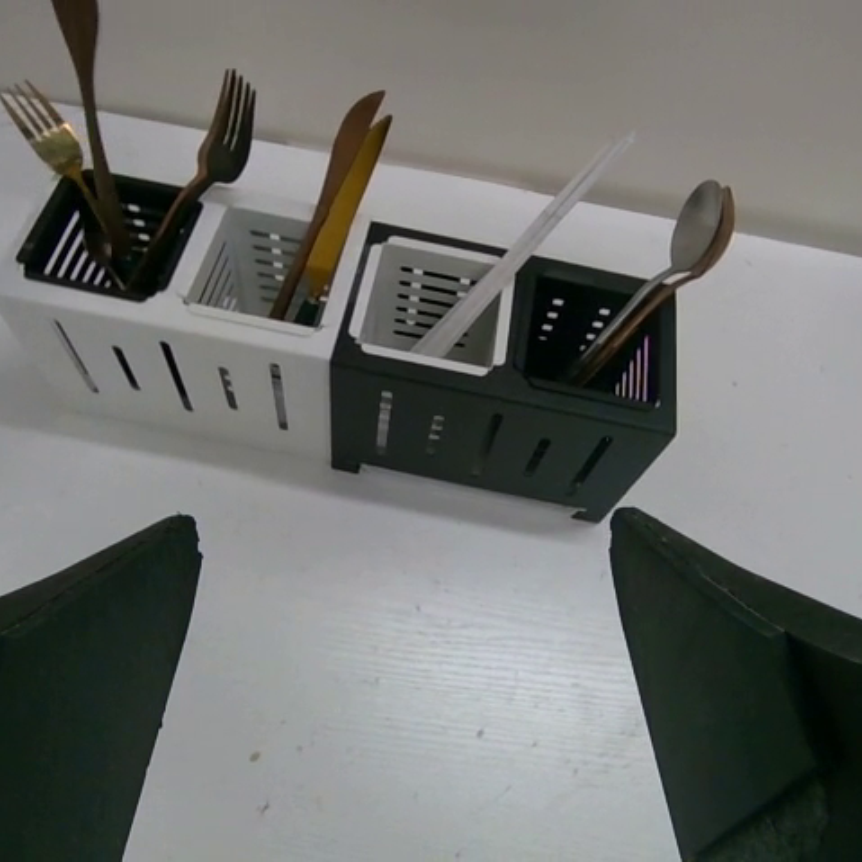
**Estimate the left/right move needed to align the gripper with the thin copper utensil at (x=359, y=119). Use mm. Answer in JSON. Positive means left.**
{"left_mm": 31}

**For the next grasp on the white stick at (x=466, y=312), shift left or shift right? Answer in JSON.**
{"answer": "right"}

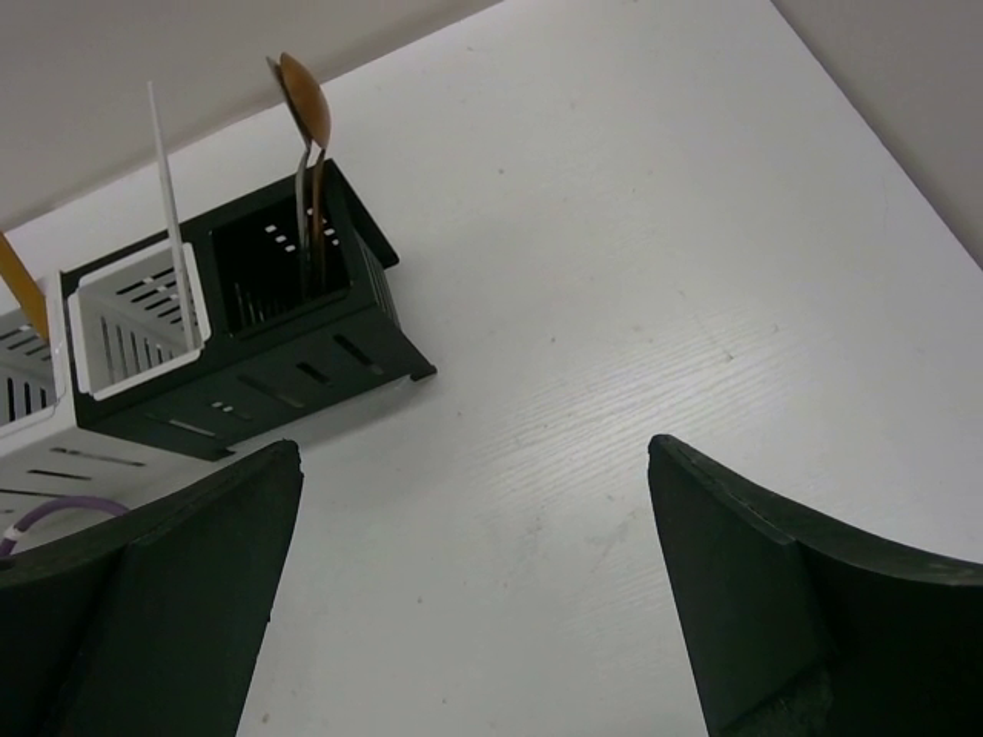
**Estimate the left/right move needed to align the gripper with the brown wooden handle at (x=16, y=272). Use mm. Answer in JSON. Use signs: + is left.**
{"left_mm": 277}

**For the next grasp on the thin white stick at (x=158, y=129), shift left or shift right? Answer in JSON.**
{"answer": "left"}

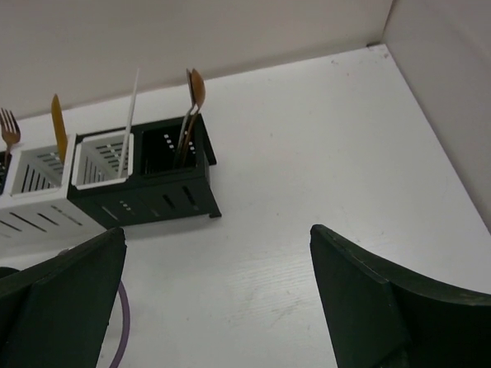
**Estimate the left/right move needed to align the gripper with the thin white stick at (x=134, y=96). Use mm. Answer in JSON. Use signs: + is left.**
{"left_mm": 119}

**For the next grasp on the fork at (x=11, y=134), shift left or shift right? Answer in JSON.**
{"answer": "left"}

